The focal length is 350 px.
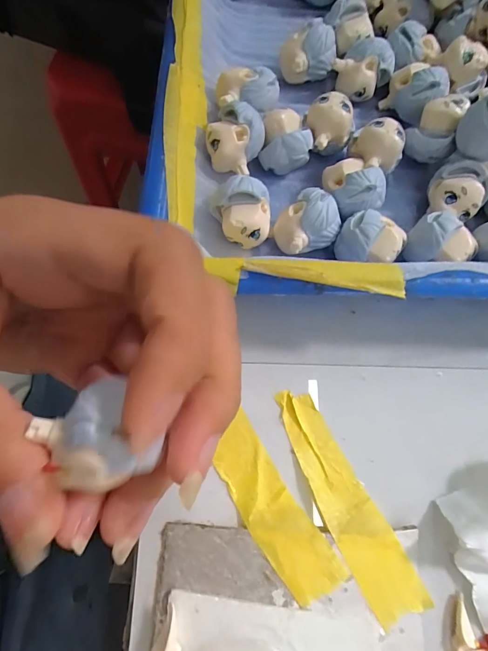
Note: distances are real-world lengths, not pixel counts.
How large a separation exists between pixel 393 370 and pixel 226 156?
11.4cm

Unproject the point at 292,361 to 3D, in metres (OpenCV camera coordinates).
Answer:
(0.020, 0.015, 0.147)

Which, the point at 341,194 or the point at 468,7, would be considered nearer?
the point at 341,194

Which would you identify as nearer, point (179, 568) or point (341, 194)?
point (179, 568)

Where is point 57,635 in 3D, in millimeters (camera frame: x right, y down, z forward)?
(-123, 205, 234)

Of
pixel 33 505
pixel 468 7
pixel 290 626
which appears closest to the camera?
pixel 33 505

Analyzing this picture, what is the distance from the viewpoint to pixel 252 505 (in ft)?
0.424

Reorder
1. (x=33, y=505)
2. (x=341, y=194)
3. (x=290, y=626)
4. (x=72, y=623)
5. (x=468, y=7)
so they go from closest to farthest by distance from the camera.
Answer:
1. (x=33, y=505)
2. (x=290, y=626)
3. (x=341, y=194)
4. (x=468, y=7)
5. (x=72, y=623)

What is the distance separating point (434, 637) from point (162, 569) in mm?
96

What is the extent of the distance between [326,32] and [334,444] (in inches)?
7.32

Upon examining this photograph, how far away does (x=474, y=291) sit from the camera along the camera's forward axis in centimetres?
12.7

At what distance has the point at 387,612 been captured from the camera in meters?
0.120

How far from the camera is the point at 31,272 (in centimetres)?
8.5

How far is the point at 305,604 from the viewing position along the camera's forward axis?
11.8 cm

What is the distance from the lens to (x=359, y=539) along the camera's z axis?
0.125 m

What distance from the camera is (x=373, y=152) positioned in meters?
0.149

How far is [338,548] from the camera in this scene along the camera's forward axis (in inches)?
4.89

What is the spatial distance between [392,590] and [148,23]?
562 millimetres

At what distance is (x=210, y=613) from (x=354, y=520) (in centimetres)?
5.7

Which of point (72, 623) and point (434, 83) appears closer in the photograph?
point (434, 83)

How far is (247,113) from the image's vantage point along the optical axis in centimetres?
14.2

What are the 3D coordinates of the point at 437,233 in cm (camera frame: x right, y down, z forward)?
(7.5, -3.6, 13.7)

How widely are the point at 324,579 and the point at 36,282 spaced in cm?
12.9
